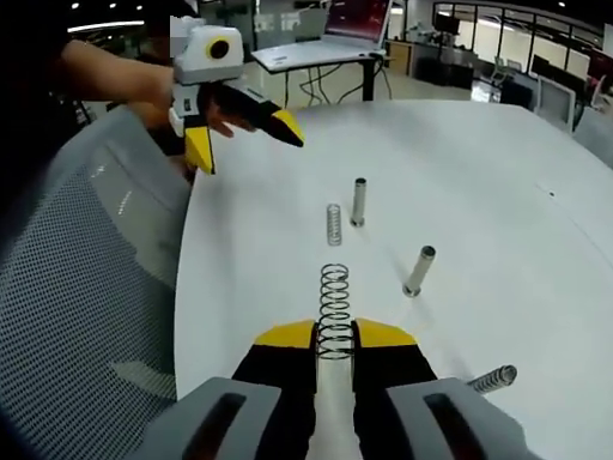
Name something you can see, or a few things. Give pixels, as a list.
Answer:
- grey mesh chair [78, 289]

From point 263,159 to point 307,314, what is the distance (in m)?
0.281

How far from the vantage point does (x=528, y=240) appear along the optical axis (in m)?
0.235

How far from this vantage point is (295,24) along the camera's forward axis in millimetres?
3990

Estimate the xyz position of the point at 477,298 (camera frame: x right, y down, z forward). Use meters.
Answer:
(0.161, 0.070, 0.197)

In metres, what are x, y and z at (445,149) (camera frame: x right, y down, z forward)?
(0.261, -0.149, 0.409)

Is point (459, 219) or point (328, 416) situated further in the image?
point (459, 219)

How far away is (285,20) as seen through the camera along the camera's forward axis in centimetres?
394.0

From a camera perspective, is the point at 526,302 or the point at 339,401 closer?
the point at 339,401

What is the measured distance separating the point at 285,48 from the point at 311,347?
0.702 metres

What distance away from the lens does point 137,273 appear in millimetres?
219

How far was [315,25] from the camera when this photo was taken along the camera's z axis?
3.998 metres

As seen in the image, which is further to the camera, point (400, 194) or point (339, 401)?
point (400, 194)

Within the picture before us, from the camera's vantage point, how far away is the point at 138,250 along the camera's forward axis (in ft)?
0.760

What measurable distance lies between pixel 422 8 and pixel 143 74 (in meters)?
6.408

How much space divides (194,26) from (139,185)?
197 mm

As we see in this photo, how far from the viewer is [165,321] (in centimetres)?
22.5

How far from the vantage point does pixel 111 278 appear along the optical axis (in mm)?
185
